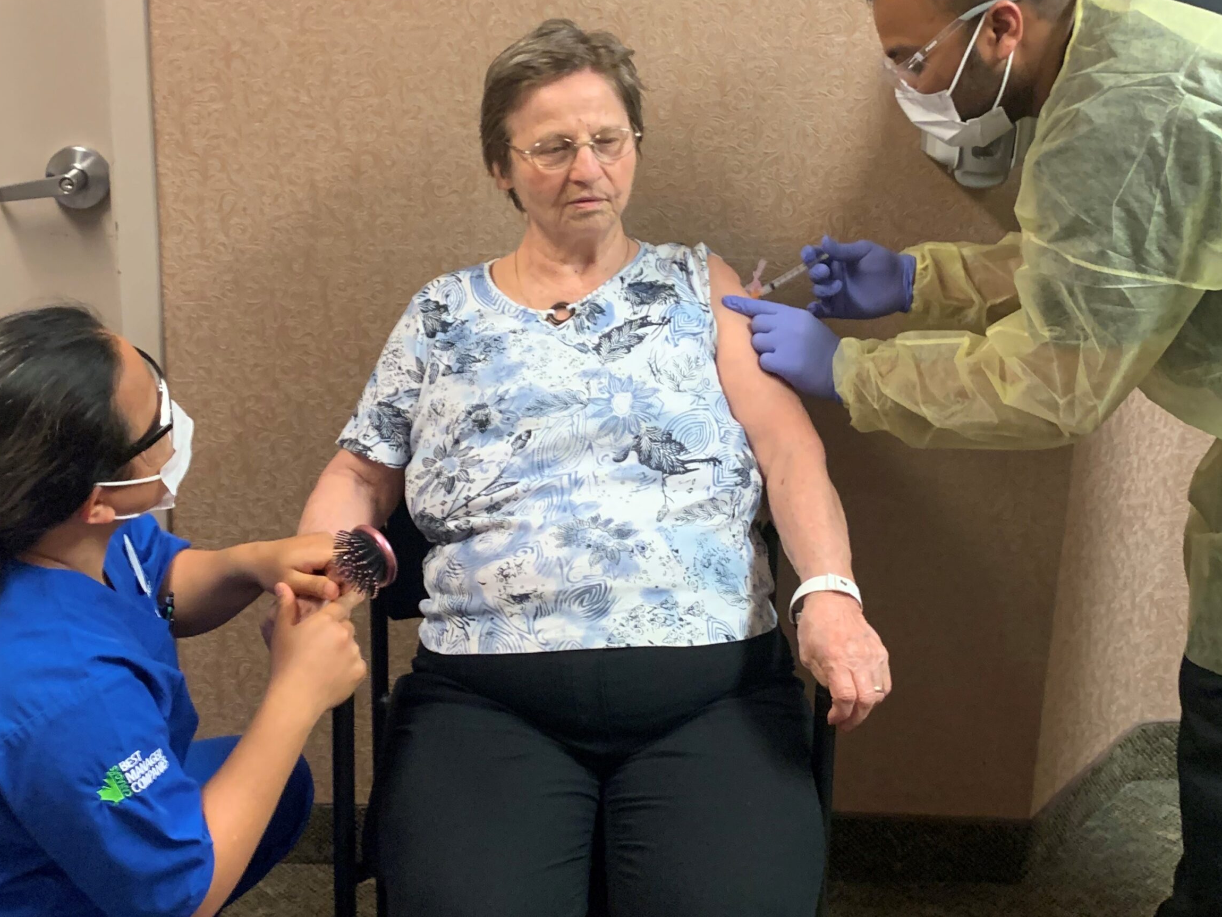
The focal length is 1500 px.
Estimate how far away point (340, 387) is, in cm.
178.2
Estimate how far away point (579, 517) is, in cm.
145.9
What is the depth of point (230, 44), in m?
1.685
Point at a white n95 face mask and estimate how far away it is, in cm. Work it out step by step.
Position in the image: (949, 115)
Opposite edges: (904, 111), (1000, 106)
Apparent size = √((1000 − 904)² + (111 − 106)²) = 96 px
Real size ≈ 9.7 cm
Distance from the camera = focal length × real size ÷ apparent size = 1500 × 9.7 ÷ 96 = 151.6 cm
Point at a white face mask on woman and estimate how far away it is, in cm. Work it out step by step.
Position in the image: (174, 461)
Opposite edges: (146, 513), (180, 406)
Apparent size = √((180 − 146)² + (513 − 406)²) = 112 px
Real size ≈ 9.8 cm
Distance from the camera = focal length × real size ÷ apparent size = 1500 × 9.8 ÷ 112 = 131.3 cm
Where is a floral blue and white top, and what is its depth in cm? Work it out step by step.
Position in the image: (571, 465)
Opposite edges: (419, 294), (726, 641)
Apparent size = √((726 − 419)² + (641 − 294)²) = 463 px
Real size ≈ 46.2 cm
Distance from the camera = focal length × real size ÷ apparent size = 1500 × 46.2 ÷ 463 = 149.7 cm
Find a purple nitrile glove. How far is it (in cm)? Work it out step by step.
Position in the image: (791, 344)
Opposite edges: (724, 296), (840, 398)
Apparent size = √((840 − 724)² + (398 − 296)²) = 154 px
Real size ≈ 15.8 cm
Distance from the camera = focal length × real size ÷ apparent size = 1500 × 15.8 ÷ 154 = 153.9 cm
